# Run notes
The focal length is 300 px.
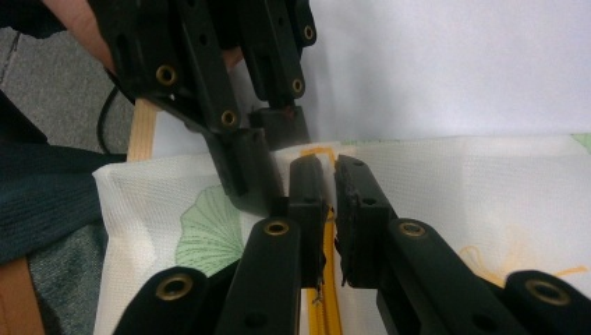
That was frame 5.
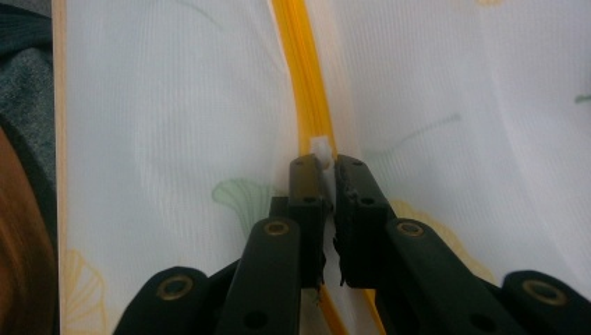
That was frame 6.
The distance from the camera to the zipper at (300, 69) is 0.107 m.
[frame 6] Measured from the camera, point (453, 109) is 0.129 m away.
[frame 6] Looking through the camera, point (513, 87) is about 0.136 m away.
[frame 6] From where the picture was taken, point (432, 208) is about 0.107 m away.
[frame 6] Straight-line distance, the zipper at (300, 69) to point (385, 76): 0.043 m.
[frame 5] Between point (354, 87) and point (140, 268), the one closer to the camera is point (140, 268).
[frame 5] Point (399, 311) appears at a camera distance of 0.067 m.
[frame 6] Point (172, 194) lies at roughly 0.097 m from the camera.
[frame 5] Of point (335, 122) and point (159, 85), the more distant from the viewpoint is point (335, 122).
